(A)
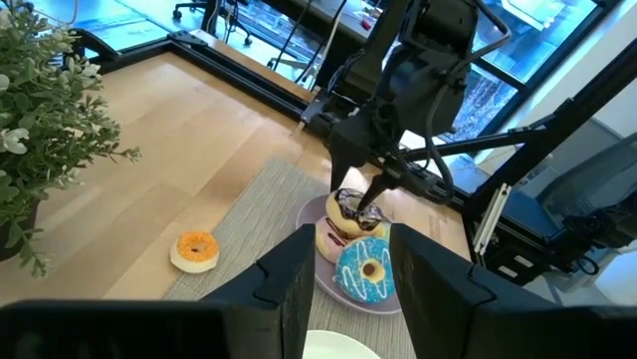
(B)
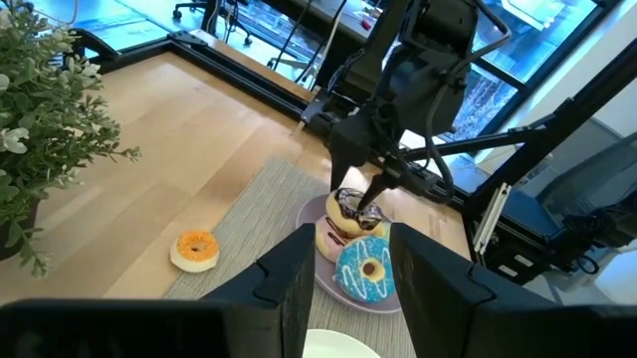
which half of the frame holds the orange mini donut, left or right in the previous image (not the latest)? Left
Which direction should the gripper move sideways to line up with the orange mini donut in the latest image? Left
